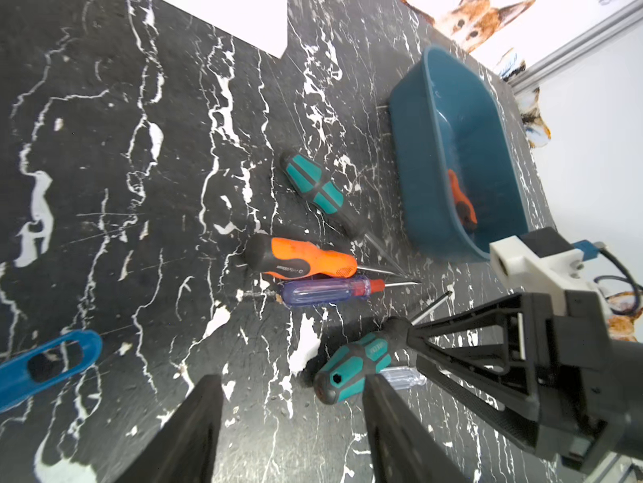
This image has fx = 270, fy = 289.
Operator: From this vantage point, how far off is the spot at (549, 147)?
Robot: 0.708m
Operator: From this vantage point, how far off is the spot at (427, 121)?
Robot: 0.306m
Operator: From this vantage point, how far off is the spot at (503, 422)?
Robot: 0.207m
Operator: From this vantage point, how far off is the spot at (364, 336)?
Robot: 0.255m
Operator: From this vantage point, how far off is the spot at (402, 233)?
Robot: 0.323m
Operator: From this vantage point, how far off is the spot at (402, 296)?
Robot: 0.299m
